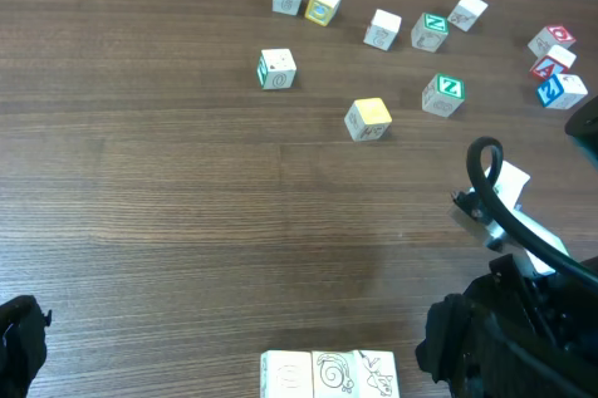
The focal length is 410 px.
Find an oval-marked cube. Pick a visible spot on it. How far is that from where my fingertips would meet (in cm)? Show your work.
Where the fingertips would meet: pixel (238, 317), depth ~ 9.5 cm
Oval-marked cube: pixel (444, 92), depth ~ 42.4 cm
Ahead = object depth - fingertip depth = 42.4 - 9.5 = 32.9 cm
Right of the fingertips ~ 21.1 cm
Down from the fingertips ~ -11.9 cm
Total distance = sqrt(ahead**2 + right**2 + down**2) = sqrt(32.9**2 + 21.1**2 + (-11.9)**2) = 40.9 cm
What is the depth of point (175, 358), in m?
0.289
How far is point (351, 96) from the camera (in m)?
0.443
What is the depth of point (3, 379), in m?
0.082
